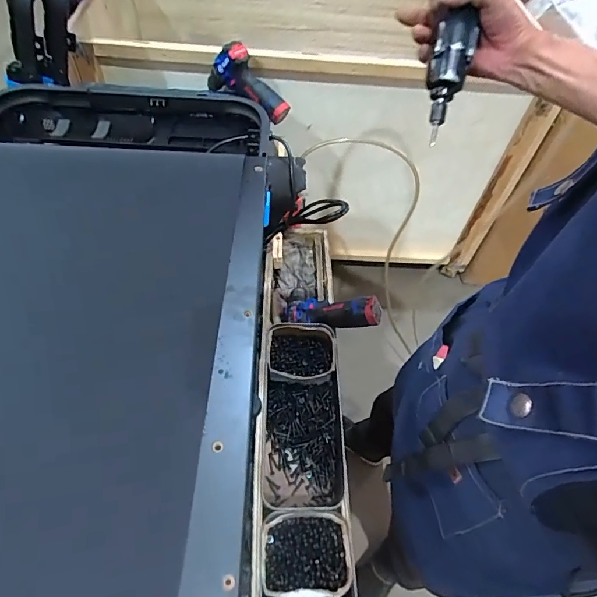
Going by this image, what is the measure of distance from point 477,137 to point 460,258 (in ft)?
1.495

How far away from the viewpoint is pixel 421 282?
1701 mm

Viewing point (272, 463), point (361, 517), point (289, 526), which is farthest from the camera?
point (361, 517)

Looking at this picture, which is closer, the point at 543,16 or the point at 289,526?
the point at 289,526

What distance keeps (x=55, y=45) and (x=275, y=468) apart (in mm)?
982

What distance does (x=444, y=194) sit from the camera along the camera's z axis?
1.457m

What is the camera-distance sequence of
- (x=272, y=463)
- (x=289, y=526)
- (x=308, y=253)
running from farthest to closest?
(x=308, y=253) → (x=272, y=463) → (x=289, y=526)

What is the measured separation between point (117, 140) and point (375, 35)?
1245 millimetres

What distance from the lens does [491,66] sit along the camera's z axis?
0.497 metres

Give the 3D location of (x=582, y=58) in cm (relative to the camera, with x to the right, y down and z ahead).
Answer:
(29.9, -25.2, 44.8)

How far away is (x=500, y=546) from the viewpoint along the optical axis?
1.365ft

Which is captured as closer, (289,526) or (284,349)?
(289,526)

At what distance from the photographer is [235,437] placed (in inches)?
16.84

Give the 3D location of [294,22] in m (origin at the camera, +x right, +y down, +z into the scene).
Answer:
(-0.014, -0.980, 1.505)

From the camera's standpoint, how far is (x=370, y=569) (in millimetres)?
1116

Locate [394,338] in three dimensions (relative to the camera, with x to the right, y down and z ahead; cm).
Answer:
(33.8, 13.9, 154.0)

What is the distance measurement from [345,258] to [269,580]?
117.9 centimetres

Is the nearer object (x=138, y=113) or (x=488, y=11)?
(x=488, y=11)

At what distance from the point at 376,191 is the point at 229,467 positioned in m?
1.216

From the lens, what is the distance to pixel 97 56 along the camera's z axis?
3.274 feet

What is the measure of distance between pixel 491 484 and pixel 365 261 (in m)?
1.289

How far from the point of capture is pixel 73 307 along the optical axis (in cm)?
59.2

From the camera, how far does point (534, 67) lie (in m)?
0.472
